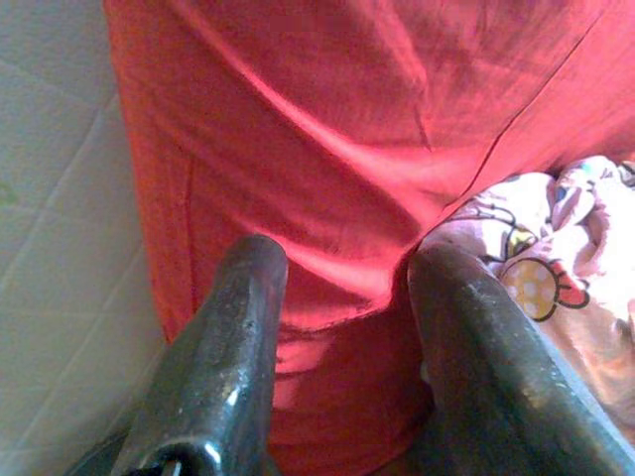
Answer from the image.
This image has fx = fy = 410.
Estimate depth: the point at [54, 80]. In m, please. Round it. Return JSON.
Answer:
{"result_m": 0.31}
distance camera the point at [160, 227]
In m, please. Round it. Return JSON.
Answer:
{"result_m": 0.28}
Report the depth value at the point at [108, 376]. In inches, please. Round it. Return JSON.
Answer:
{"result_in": 21}
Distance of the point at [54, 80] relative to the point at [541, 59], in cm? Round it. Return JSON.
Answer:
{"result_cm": 35}
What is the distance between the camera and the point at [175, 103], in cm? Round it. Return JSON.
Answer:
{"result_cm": 20}
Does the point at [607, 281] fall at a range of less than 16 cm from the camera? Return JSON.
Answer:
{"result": false}
